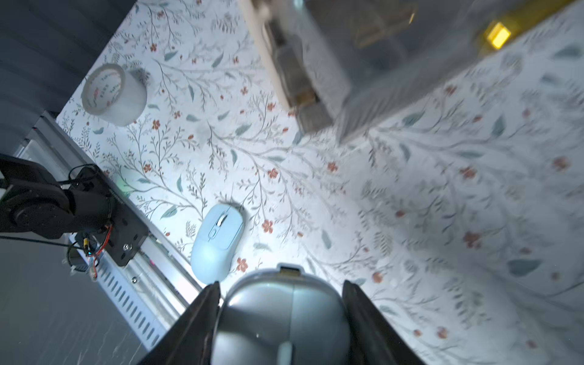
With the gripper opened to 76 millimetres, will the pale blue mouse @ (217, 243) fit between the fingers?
yep

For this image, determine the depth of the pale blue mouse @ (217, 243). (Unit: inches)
I'd say 10.9 inches.

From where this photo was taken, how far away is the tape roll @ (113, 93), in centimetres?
Depth: 38.4 centimetres.

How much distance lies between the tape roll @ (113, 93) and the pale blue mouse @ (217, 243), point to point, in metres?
Best guess: 0.342 metres.

